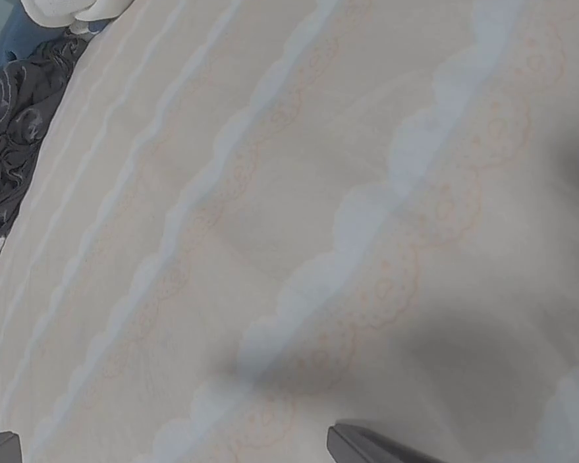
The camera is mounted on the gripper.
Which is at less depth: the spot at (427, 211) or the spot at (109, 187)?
the spot at (427, 211)
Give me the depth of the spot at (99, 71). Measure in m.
0.302 meters
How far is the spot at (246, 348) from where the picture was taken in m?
0.119 meters
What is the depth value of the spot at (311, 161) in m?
0.130 meters
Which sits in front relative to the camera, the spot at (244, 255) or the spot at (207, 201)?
the spot at (244, 255)
